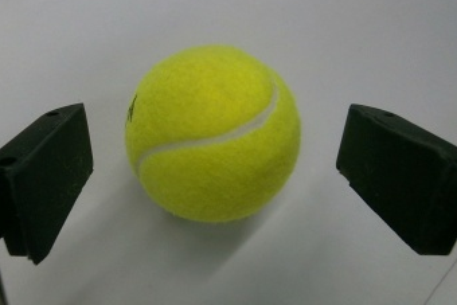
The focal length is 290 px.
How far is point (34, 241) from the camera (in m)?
0.068
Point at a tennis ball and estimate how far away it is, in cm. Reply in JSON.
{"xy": [213, 128], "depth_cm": 8.3}
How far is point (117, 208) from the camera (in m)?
0.132
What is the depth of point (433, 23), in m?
0.202
